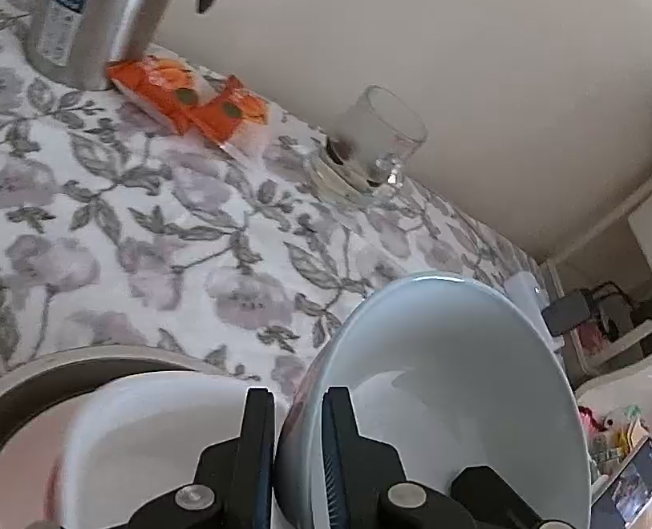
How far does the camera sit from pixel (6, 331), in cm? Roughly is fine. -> 26
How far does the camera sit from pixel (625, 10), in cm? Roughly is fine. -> 49
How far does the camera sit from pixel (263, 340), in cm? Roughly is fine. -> 38
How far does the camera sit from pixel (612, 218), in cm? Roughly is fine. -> 71
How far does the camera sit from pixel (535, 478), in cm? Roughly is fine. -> 15
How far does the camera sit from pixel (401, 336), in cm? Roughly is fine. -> 15
